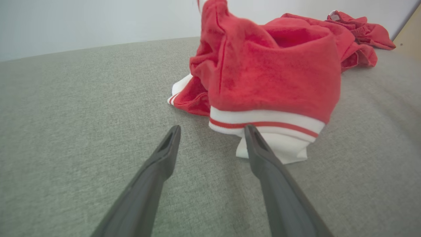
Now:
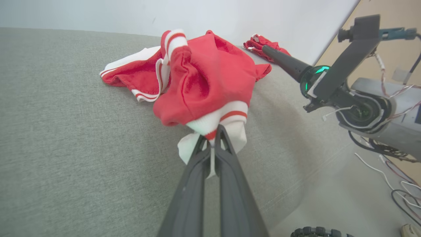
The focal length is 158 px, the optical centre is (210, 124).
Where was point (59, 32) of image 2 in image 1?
[110, 49]
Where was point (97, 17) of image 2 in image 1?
[145, 25]
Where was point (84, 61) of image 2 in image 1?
[143, 84]
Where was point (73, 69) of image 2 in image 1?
[132, 99]
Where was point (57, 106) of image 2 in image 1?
[119, 168]
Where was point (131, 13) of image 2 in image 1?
[179, 13]
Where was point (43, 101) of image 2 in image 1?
[99, 161]
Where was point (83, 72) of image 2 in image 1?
[145, 103]
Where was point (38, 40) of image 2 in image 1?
[89, 62]
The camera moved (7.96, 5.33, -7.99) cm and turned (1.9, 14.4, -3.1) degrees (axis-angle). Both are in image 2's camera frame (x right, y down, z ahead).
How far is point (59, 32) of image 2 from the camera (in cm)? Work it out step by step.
In image 1: (110, 49)
Lens distortion: too large to triangulate
Estimated depth ≈ 28.9 cm
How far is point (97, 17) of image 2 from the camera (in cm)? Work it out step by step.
In image 1: (145, 25)
Lens distortion: too large to triangulate
Estimated depth ≈ 45.7 cm
